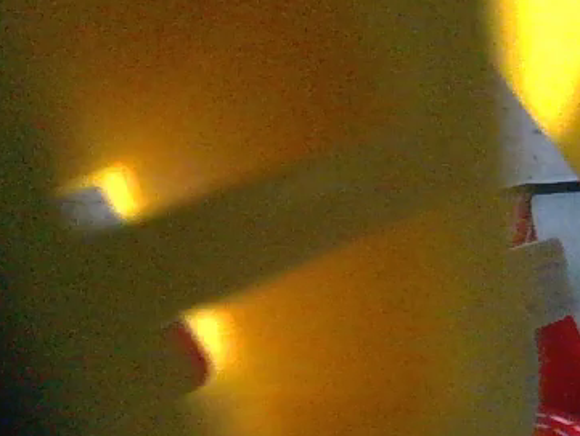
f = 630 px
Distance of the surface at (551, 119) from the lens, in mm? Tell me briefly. Approximately 75 mm.
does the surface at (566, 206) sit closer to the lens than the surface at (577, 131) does No
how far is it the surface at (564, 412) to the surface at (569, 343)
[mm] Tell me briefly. My estimate is 13 mm.
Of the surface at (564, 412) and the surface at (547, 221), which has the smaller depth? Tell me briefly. the surface at (564, 412)
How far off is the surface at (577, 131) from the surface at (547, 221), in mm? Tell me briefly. Roughly 62 mm in a straight line.
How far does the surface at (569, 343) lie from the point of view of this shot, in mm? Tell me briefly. Depth: 115 mm.
